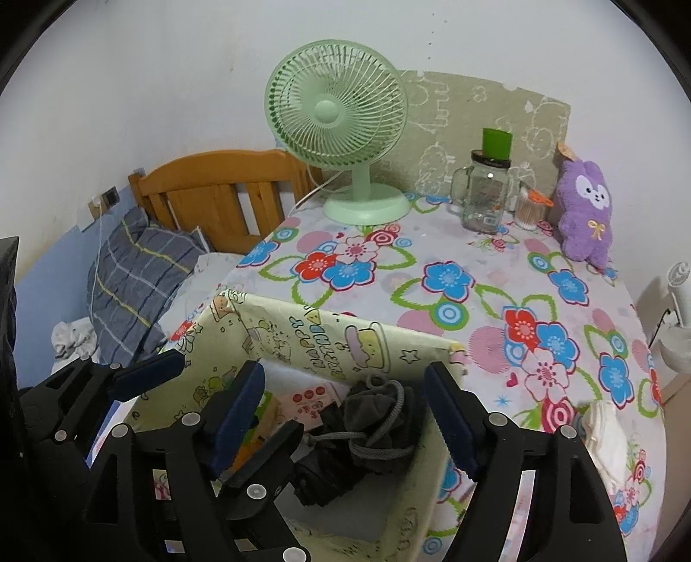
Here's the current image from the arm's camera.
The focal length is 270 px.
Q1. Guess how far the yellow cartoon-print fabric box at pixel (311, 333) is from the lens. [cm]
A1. 19.6 cm

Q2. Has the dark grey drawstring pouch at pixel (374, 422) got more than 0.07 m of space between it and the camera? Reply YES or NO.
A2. YES

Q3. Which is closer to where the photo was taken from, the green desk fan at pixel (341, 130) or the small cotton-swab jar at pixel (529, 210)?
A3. the green desk fan

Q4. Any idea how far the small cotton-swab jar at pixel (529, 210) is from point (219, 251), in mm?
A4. 967 mm

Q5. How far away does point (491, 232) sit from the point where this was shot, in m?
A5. 0.413 m

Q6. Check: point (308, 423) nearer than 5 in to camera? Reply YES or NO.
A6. NO

